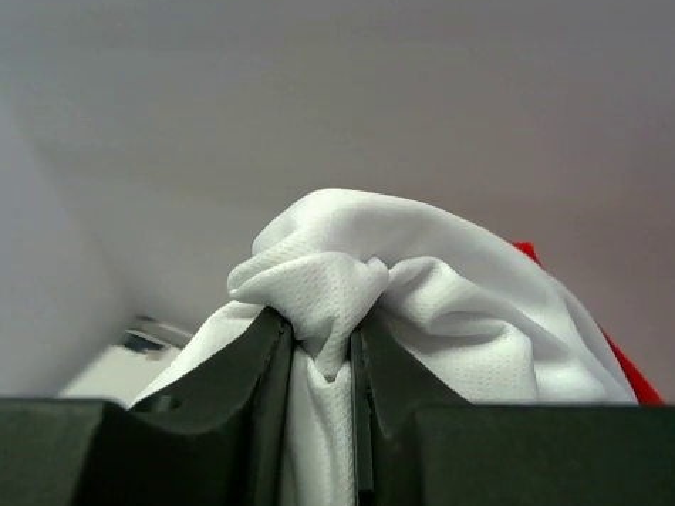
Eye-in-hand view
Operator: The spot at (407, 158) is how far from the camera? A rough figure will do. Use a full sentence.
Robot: The z-distance from the camera to the spot at (407, 158) is 0.49 metres.
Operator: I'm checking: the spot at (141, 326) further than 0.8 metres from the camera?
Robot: Yes.
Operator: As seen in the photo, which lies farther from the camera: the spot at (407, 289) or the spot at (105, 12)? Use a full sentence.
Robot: Seen from the camera, of the spot at (407, 289) and the spot at (105, 12) the further one is the spot at (105, 12).
